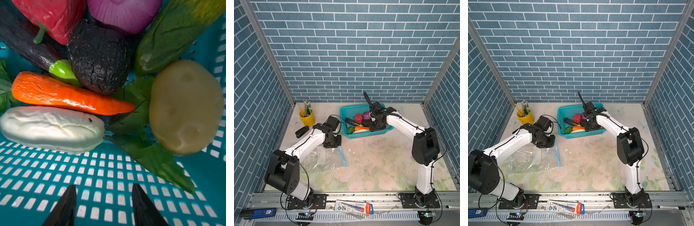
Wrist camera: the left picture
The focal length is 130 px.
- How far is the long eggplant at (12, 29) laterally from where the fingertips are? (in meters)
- It's 0.092m to the left.
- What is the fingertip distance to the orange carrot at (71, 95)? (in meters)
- Estimated at 0.092m.
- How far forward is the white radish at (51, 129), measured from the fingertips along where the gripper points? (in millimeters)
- About 53mm, forward only.
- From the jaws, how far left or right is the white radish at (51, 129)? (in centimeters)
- Close to 5.1cm to the left.
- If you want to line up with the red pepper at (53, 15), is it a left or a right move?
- My answer: left.
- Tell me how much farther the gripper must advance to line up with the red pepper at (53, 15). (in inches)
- Still 3.1in.
